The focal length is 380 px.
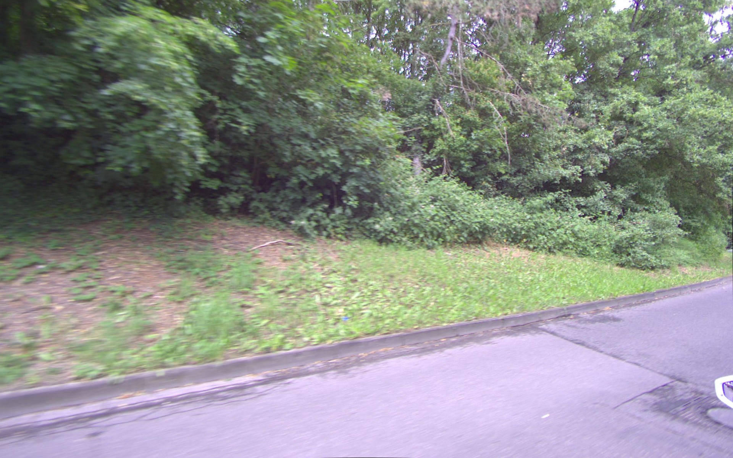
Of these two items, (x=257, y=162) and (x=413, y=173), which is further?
(x=413, y=173)

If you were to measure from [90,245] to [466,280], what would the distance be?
20.6 ft

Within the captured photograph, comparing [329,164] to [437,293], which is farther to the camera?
[329,164]

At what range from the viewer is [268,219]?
785 centimetres

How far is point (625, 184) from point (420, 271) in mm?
11857

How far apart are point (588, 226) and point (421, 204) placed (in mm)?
5930

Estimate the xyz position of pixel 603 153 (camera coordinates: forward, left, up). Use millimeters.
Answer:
(14332, -8934, 2861)

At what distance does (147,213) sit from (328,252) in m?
3.37

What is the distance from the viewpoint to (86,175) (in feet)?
21.6

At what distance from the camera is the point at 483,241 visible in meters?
10.5

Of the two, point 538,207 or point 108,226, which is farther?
point 538,207

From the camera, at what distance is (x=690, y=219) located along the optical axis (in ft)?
70.5

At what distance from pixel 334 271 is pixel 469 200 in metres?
6.49

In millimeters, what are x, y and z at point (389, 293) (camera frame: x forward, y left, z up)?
(6204, -342, -974)

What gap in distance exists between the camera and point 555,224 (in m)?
12.5

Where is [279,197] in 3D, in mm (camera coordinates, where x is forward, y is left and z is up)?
(8228, 1972, 722)

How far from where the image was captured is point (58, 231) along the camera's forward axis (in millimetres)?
5612

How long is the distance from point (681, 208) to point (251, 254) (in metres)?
25.7

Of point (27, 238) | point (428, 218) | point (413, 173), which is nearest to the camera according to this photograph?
point (27, 238)

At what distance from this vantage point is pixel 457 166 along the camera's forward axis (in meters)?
13.6

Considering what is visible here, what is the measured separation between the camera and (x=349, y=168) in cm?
830

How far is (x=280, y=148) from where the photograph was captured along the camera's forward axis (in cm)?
769

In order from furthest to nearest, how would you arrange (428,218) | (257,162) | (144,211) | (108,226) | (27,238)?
1. (428,218)
2. (257,162)
3. (144,211)
4. (108,226)
5. (27,238)
